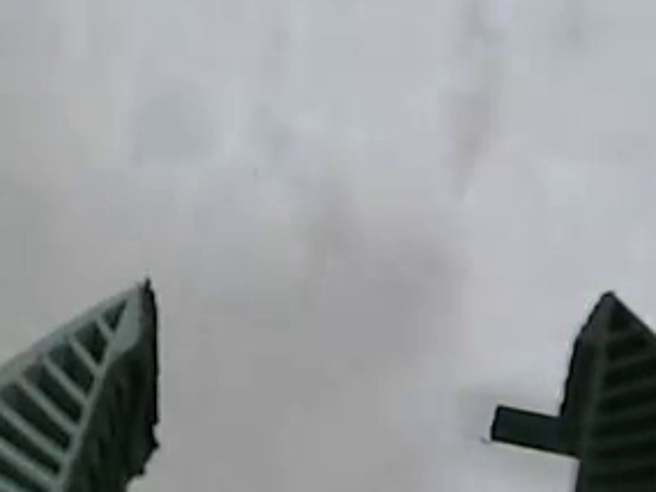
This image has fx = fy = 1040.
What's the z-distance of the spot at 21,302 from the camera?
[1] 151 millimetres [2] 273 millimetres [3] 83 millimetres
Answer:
1
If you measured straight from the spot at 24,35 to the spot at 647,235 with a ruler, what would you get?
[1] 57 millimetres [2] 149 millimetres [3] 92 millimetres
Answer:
3
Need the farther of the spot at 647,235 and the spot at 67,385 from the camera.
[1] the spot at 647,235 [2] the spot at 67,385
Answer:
1
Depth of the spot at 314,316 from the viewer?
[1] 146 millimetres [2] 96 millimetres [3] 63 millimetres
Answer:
1
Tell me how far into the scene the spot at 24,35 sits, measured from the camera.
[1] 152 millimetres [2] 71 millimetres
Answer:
1
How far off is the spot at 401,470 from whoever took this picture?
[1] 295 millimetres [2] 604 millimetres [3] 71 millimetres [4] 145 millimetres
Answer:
4
